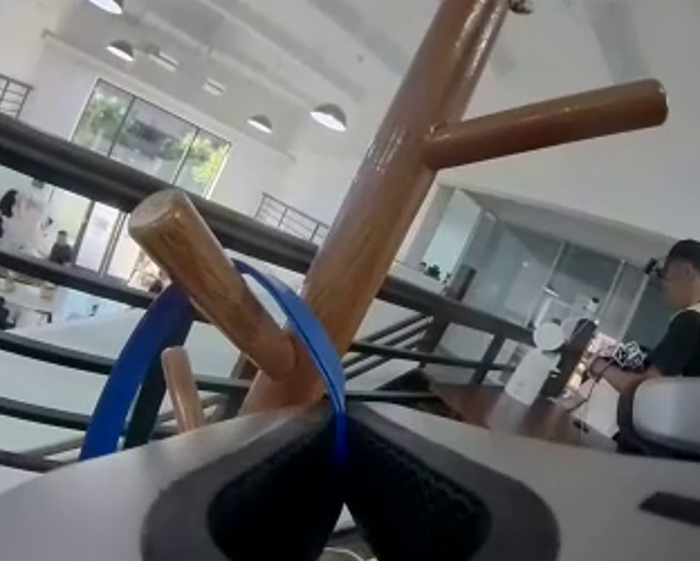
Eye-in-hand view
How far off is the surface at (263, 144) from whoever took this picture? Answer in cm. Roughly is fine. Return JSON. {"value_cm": 624}
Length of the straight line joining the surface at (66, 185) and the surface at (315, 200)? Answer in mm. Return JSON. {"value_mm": 5644}
